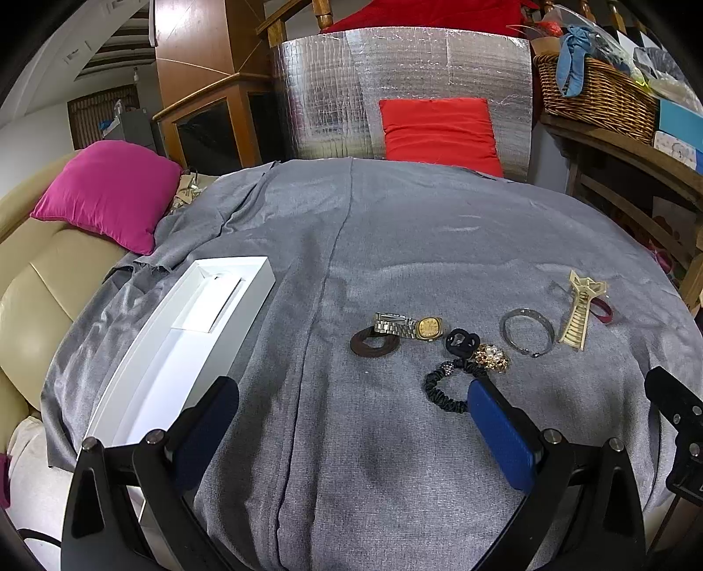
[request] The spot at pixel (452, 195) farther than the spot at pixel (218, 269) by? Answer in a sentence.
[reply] How much farther the spot at pixel (452, 195) is than the spot at pixel (218, 269) from the camera: 21.0 centimetres.
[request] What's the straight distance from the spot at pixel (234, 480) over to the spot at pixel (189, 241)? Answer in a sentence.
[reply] Measured point to point, the spot at pixel (234, 480) and the spot at pixel (189, 241) are 52.6 centimetres apart.
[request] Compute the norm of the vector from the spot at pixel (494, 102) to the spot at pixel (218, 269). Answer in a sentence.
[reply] Taking depth into account, the spot at pixel (494, 102) and the spot at pixel (218, 269) are 108.1 centimetres apart.
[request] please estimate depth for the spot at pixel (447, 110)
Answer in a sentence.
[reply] The z-distance from the camera to the spot at pixel (447, 110) is 73.4 centimetres.
